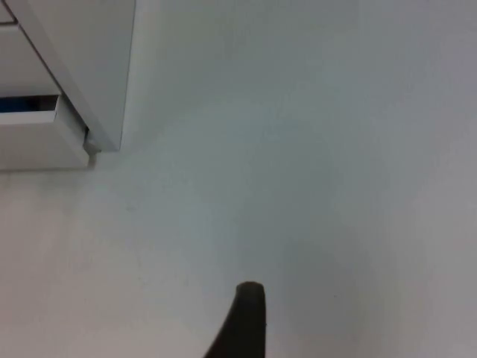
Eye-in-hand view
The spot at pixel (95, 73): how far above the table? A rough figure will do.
It's 8 cm up.
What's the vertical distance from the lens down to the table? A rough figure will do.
The camera is at 39 cm.
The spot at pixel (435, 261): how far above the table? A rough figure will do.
Its height is 0 cm.
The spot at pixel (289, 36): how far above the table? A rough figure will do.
Its height is 0 cm.
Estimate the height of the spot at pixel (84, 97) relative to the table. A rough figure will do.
Its height is 9 cm.
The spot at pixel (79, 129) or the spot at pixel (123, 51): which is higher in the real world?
It's the spot at pixel (79, 129).
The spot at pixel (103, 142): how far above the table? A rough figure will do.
Its height is 2 cm.
